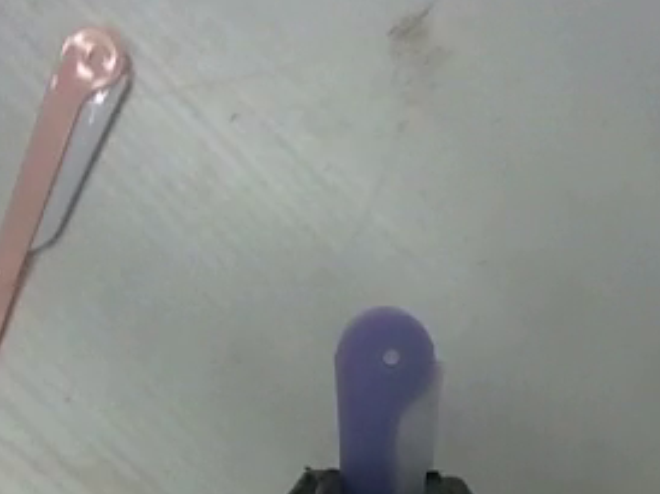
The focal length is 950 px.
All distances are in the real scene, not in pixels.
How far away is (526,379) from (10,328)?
0.421ft

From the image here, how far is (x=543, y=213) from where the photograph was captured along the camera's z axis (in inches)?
9.47

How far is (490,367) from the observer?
239 millimetres

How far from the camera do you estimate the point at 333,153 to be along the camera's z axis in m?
0.238

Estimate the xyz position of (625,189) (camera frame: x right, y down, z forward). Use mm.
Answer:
(75, -15, 242)

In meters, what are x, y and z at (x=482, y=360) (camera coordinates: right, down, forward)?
(0.039, 0.029, 0.239)

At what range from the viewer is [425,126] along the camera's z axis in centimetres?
24.0

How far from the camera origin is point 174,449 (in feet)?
0.769

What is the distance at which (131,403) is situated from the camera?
0.234 m

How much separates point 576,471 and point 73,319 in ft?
0.436

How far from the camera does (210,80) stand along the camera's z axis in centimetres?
23.7

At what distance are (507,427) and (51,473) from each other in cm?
11.5

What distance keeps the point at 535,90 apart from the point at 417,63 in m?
0.030

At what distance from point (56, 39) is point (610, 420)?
6.55 inches

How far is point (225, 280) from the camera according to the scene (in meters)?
0.236

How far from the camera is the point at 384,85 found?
239mm

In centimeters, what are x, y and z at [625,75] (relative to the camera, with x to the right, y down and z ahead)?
(7.5, -4.3, 24.2)

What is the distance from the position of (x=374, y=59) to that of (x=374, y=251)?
47mm
